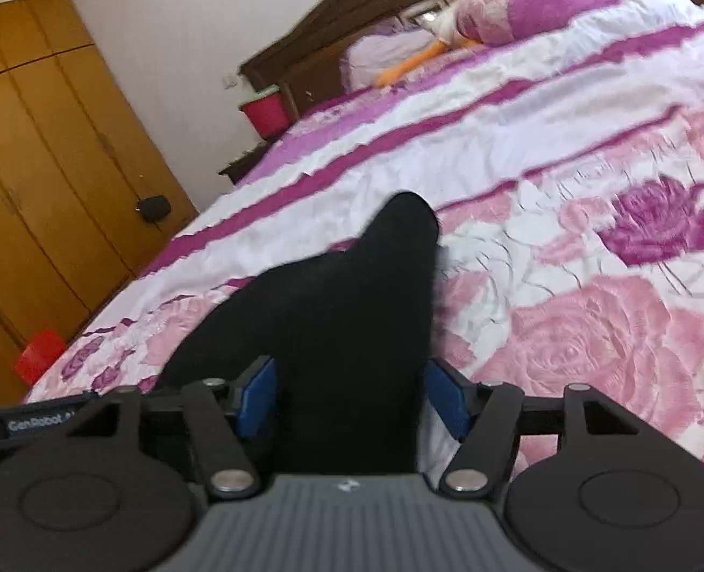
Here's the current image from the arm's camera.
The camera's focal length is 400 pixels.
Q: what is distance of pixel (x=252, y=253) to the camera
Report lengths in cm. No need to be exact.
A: About 50cm.
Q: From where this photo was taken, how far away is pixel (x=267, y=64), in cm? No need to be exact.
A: It's about 197cm away.
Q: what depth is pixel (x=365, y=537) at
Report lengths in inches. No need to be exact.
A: Looks like 2in.
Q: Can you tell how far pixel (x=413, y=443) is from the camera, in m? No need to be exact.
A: About 0.15m.
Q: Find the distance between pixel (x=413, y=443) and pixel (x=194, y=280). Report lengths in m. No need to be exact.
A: I get 0.46m.
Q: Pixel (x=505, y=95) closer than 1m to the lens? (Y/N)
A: Y
